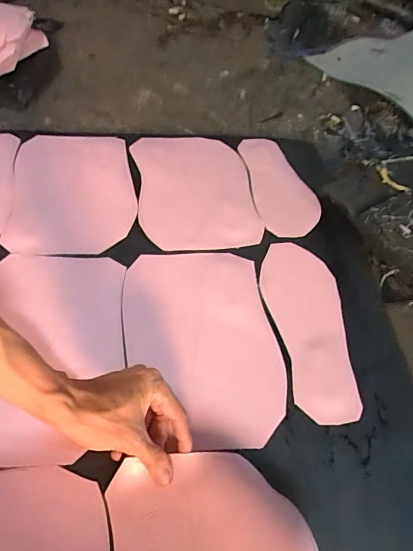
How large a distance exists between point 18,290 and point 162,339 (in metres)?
0.204

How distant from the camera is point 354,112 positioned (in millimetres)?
867

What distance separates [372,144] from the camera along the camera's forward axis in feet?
2.643

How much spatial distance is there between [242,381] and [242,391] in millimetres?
12

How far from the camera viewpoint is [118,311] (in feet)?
1.756

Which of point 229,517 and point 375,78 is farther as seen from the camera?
point 375,78

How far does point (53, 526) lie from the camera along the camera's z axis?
0.382 m

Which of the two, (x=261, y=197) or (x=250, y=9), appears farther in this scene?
(x=250, y=9)

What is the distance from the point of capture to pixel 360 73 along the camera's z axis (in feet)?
3.365

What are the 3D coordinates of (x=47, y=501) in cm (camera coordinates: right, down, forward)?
(-15.7, 22.2, 39.3)

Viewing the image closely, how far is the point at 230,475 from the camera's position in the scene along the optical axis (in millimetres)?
401

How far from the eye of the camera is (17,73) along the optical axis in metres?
0.778

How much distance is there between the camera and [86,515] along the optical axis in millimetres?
387

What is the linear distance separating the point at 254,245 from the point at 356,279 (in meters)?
0.160

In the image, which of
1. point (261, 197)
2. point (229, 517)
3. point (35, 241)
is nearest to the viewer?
point (229, 517)

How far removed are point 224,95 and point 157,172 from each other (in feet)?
1.051

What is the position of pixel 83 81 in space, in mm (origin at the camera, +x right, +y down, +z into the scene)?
(-307, -484, 999)

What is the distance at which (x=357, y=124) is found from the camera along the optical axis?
843mm

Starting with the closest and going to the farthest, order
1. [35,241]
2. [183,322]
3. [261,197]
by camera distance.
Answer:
[183,322] → [35,241] → [261,197]

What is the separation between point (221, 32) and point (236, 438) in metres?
1.166

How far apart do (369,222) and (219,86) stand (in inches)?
19.65

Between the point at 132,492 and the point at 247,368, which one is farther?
the point at 247,368

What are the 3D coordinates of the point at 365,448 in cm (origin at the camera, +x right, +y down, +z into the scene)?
(17.7, 19.2, 44.5)
